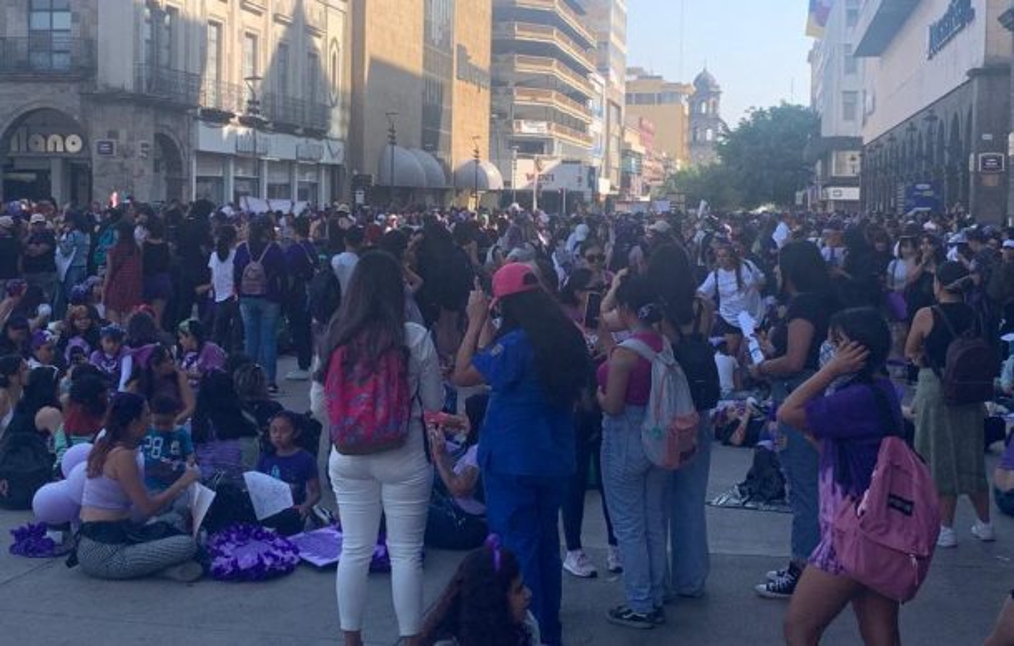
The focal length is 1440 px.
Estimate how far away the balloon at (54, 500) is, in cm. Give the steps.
Endpoints: (32, 503), (80, 503)
Physical size: about 28.0 cm
Size in the image = 80 - 32 = 48 px
Depth = focal length * physical size / size in the image = 1440 * 28.0 / 48 = 840.0 cm
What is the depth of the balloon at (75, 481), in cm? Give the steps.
Endpoints: (84, 462), (76, 505)
Physical size: about 24.7 cm
Size in the image = sqrt((84 - 76)^2 + (505 - 462)^2) = 44 px
Depth = focal length * physical size / size in the image = 1440 * 24.7 / 44 = 808.4 cm
